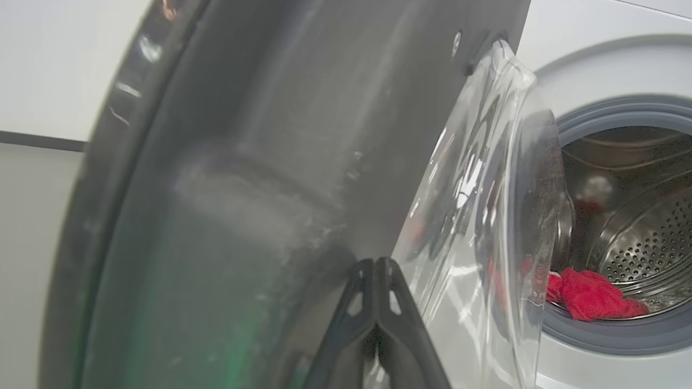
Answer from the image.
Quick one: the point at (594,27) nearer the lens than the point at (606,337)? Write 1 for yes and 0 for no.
1
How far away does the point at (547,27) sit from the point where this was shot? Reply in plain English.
The distance from the camera to the point at (547,27) is 40.2 cm.
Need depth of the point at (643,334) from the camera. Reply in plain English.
Seen from the camera, the point at (643,334) lies at a depth of 45.2 cm.
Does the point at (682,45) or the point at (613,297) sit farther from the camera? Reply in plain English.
Of the point at (682,45) and the point at (613,297), the camera is farther from the point at (613,297).
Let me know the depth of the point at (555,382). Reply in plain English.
The point at (555,382) has a depth from the camera of 50.7 cm.
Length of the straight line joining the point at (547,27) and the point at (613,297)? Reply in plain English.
In the real scene, the point at (547,27) and the point at (613,297) are separated by 40.6 cm, point to point.
